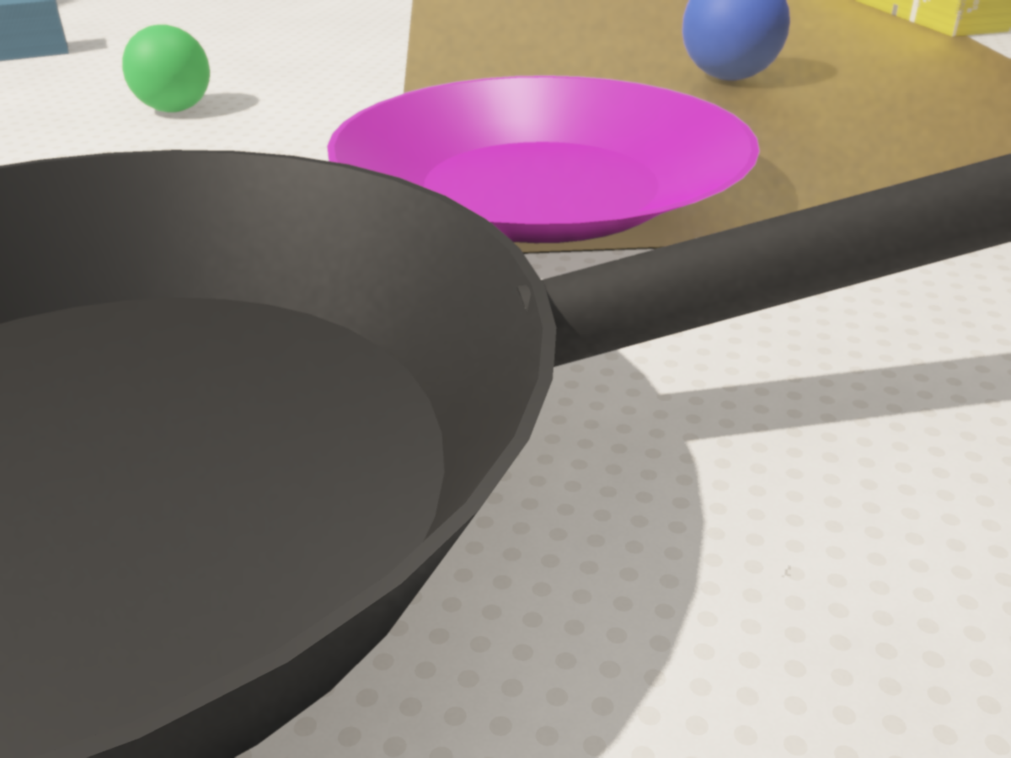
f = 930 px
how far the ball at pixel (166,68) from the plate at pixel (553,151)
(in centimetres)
about 19.8 cm

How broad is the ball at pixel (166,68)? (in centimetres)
about 4.1 cm

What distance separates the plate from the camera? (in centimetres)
about 41.7 cm

